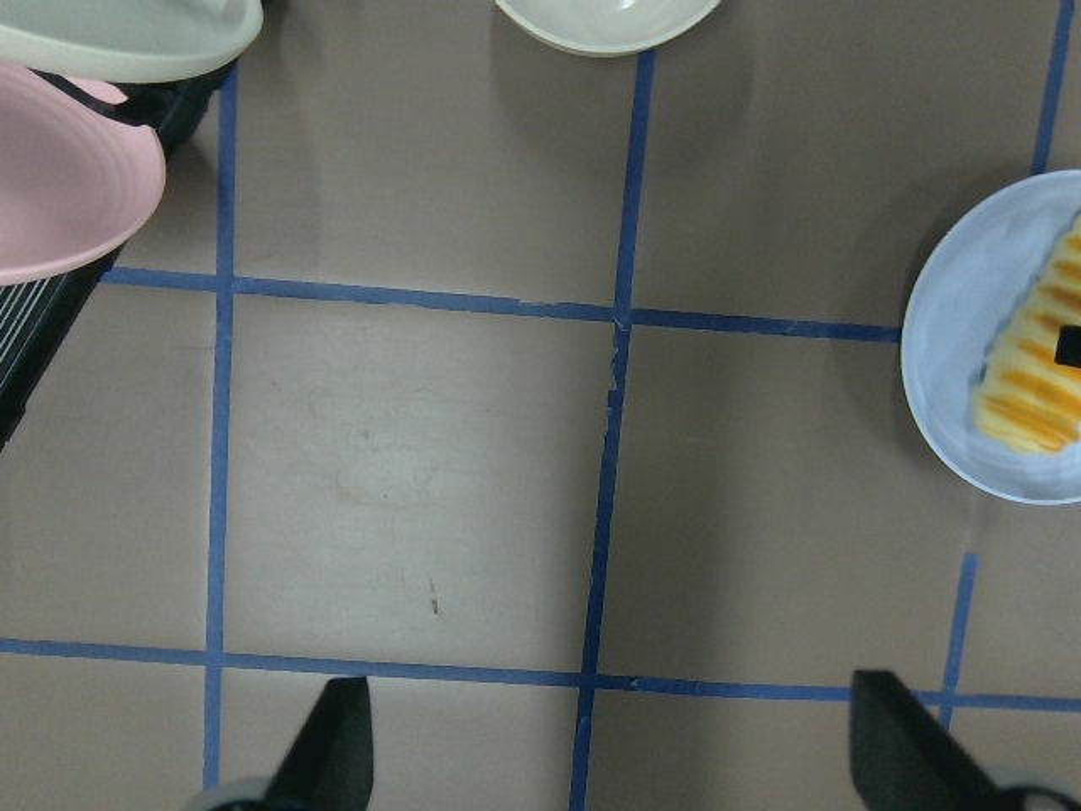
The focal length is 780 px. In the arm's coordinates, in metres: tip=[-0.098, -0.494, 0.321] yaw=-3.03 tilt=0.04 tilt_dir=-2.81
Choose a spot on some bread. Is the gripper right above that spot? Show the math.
Bread: at (1026, 397)
Spot straight below the gripper: (550, 445)
Error right in the image ~ 0.274 m
Error up in the image ~ 0.027 m
Image right, in the arm's axes = (cos(yaw), sin(yaw)) = (cos(-3.03), sin(-3.03)) = (-0.994, -0.111)
Image up, in the arm's axes = (-sin(yaw), cos(yaw)) = (0.111, -0.994)
Move = error right * image right + error up * image up = 0.274 * (-0.994, -0.111) + 0.027 * (0.111, -0.994) = (-0.269, -0.057) m
Target = tip + move = (-0.098, -0.494) + (-0.269, -0.057) = (-0.367, -0.551) m
Length of the move = sqrt((-0.269)**2 + (-0.057)**2) = 0.275 m
Lined up (within 0.02 m)? 0.275 >= 0.02, so no
